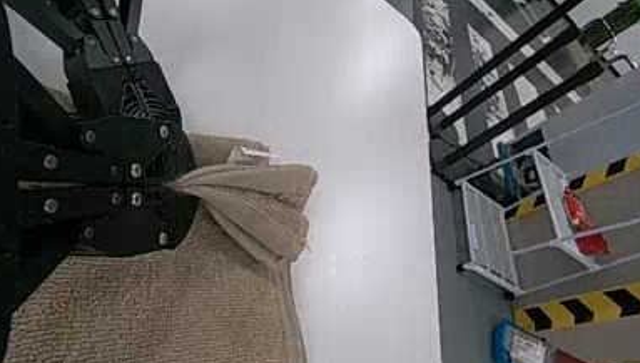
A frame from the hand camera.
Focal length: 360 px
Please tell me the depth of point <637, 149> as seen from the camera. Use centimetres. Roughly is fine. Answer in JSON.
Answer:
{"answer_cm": 176}
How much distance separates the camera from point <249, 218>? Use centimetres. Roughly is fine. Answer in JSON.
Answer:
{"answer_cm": 24}
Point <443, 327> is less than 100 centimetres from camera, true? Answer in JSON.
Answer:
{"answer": false}
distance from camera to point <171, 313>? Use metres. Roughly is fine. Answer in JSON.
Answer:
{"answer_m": 0.21}
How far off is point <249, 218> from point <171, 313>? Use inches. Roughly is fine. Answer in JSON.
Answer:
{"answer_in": 3}
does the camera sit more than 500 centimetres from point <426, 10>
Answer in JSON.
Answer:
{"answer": false}
